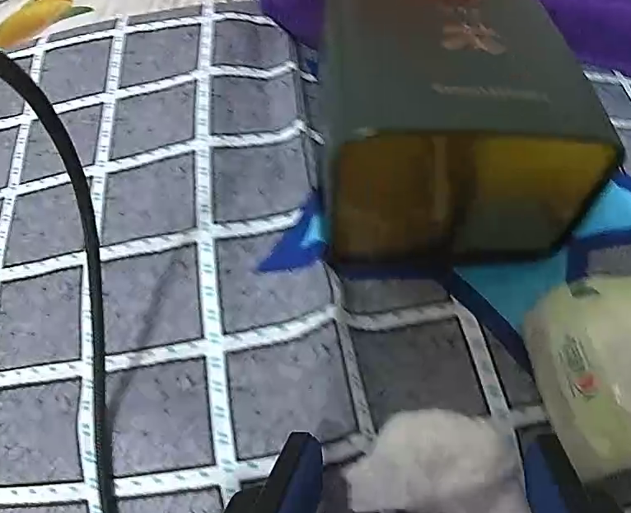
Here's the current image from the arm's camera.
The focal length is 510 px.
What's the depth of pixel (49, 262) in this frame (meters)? 0.168
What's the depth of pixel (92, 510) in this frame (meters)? 0.122
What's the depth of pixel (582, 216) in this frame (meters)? 0.144
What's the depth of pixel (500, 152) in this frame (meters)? 0.119
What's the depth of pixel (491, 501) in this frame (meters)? 0.110
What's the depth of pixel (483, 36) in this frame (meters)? 0.134
